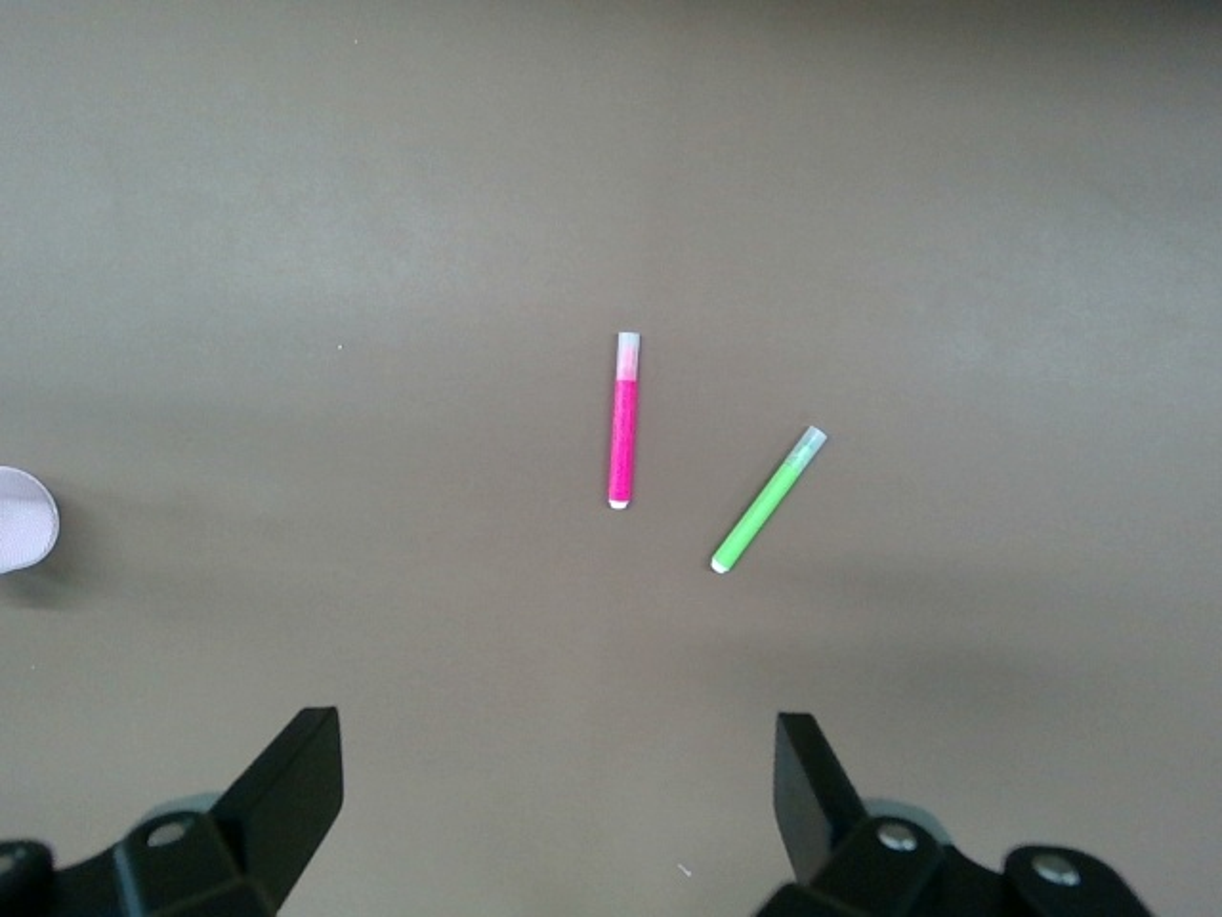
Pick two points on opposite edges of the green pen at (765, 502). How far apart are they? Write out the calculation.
Physical span ~ 13.4 cm
Endpoints: (715, 571), (820, 430)
Apparent span = sqrt((820 - 715)**2 + (571 - 430)**2) = 176 px
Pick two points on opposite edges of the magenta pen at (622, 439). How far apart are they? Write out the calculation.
Physical span ~ 13.3 cm
Endpoints: (619, 509), (629, 333)
Apparent span = sqrt((629 - 619)**2 + (509 - 333)**2) = 176 px
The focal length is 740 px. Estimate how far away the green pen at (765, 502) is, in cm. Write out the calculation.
Distance from the camera = focal length * physical span / apparent span = 740 * 13.4 / 176 = 56.3 cm
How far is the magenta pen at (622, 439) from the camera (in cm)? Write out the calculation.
Distance from the camera = focal length * physical span / apparent span = 740 * 13.3 / 176 = 55.9 cm
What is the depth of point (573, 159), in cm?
54.0
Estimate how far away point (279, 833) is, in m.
0.122
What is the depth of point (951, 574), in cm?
57.8
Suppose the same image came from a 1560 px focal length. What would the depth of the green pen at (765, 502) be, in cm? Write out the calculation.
Distance from the camera = focal length * physical span / apparent span = 1560 * 13.4 / 176 = 118.8 cm
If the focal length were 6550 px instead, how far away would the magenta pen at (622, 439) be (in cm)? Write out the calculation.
Distance from the camera = focal length * physical span / apparent span = 6550 * 13.3 / 176 = 495.0 cm
